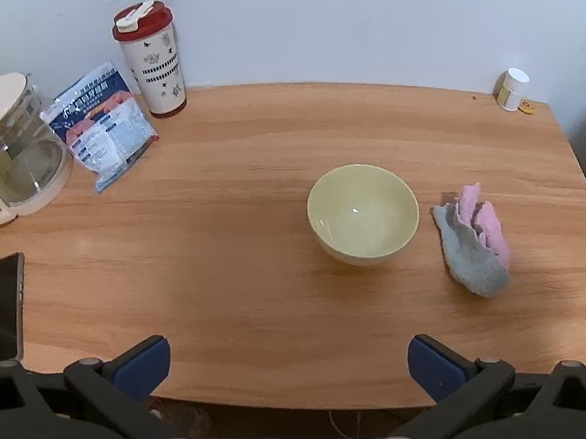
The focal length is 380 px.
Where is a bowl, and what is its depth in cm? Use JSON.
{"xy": [361, 209], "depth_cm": 42.5}
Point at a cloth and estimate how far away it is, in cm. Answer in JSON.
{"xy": [475, 248], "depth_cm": 39.0}
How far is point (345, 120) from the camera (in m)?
0.532
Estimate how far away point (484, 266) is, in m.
0.381
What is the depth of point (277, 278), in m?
0.417
